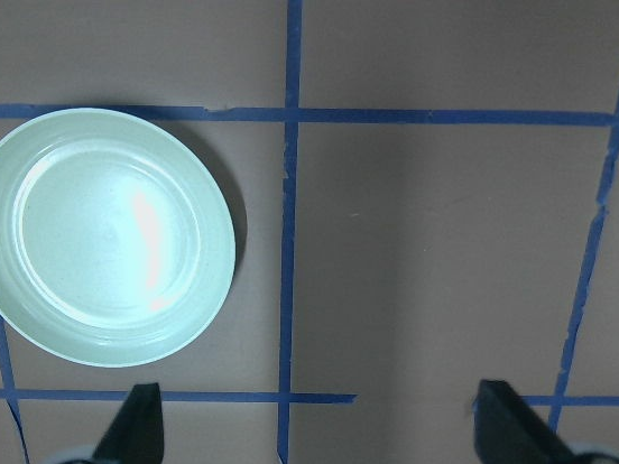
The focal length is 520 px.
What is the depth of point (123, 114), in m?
0.355
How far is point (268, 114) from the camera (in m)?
0.378
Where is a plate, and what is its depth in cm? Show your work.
Pixel: (98, 221)
Opposite edges: (99, 109), (99, 365)
Size in pixels = 365 − 109 = 256 px
Physical size ≈ 19.5 cm
Distance = focal length × physical size ÷ size in pixels = 520 × 19.5 ÷ 256 = 39.6 cm
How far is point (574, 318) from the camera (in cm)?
43.1
